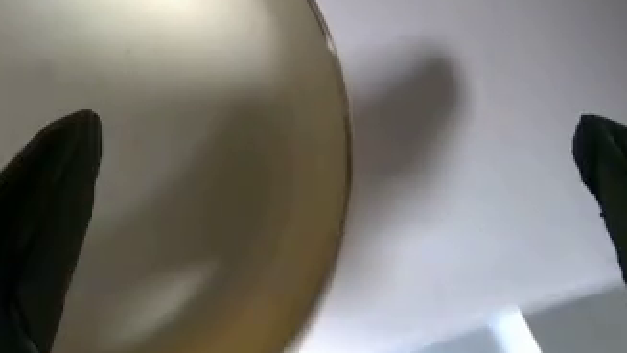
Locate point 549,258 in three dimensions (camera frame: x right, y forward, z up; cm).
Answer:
(6.3, 17.1, -2.2)

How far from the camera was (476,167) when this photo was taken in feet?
0.541

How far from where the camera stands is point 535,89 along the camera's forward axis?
16.3 cm

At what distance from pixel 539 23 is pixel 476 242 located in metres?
0.059

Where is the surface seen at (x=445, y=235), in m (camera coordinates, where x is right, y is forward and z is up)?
(0.035, 0.167, -0.015)

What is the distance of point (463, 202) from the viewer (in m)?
0.166

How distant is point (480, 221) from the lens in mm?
167

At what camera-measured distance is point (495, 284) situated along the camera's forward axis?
171 millimetres

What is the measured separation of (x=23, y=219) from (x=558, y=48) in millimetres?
133

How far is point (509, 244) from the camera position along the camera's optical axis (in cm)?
16.8

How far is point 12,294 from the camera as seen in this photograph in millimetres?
88

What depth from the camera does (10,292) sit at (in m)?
0.087

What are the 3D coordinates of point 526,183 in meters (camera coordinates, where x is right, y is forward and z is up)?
(0.056, 0.166, -0.002)

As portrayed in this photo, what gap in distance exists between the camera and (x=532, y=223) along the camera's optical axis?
16.8cm

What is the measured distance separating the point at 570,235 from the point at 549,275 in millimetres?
12
